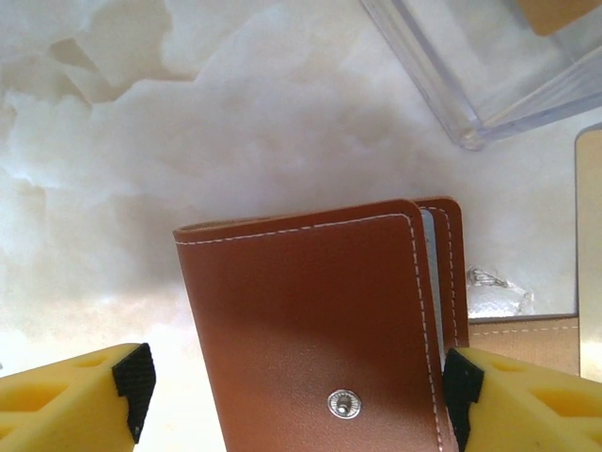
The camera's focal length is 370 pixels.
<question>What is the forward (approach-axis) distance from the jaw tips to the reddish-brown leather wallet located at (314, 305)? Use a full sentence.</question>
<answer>Measured along the approach axis, the fingertips are short of the reddish-brown leather wallet located at (314, 305) by 12 millimetres.</answer>
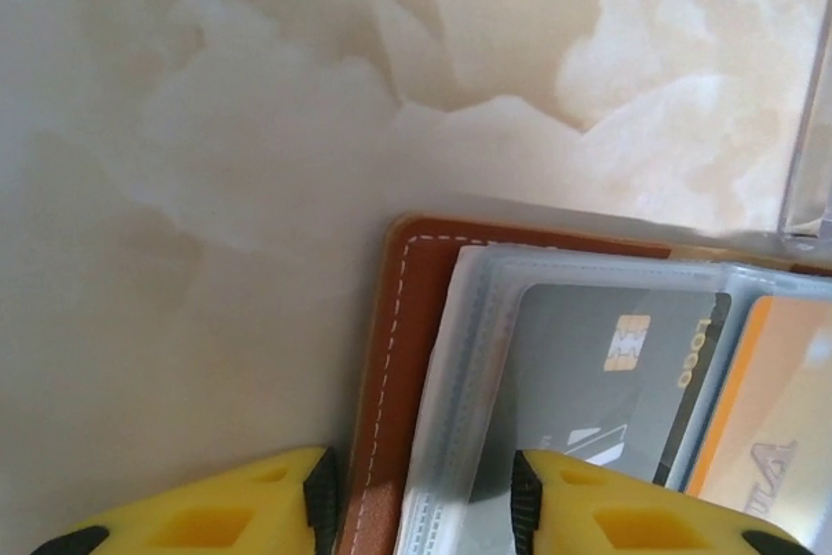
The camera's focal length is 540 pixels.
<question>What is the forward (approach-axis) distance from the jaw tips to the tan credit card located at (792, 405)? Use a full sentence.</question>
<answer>Measured along the approach axis, the fingertips are short of the tan credit card located at (792, 405) by 35 millimetres.</answer>
